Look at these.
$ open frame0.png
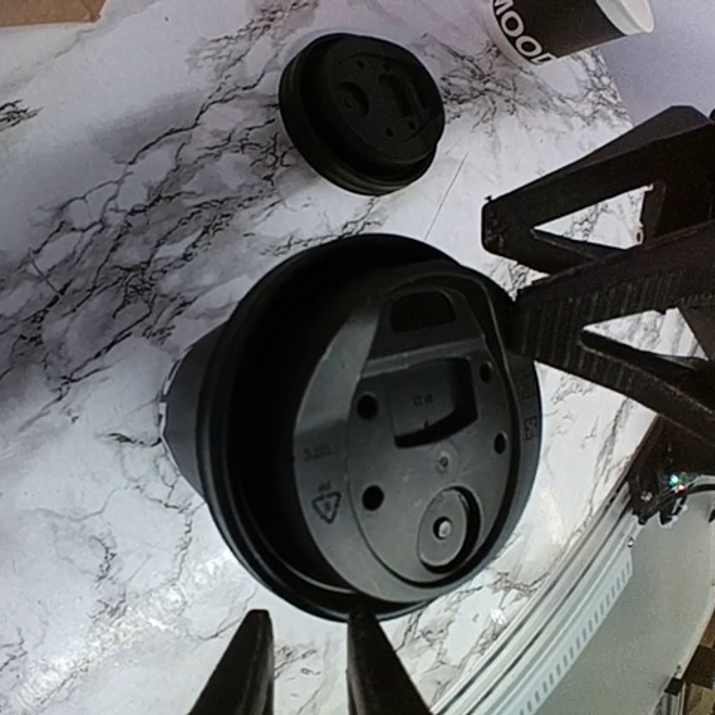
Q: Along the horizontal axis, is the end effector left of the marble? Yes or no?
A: no
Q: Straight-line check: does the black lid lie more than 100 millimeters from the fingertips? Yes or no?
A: yes
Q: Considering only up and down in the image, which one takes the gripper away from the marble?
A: down
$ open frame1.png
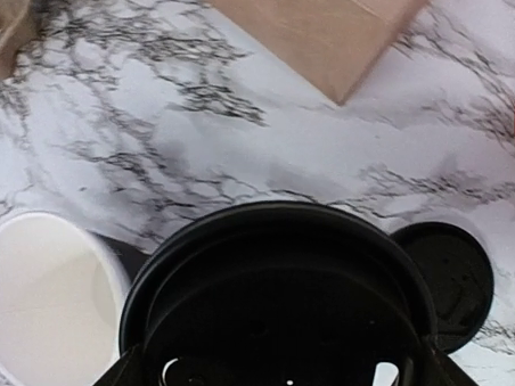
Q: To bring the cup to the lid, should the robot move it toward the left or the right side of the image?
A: right
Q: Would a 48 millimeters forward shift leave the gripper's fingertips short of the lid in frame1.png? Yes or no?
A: yes
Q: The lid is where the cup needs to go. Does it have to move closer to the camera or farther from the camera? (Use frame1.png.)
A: farther
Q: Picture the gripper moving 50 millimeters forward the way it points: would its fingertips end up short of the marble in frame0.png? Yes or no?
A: yes
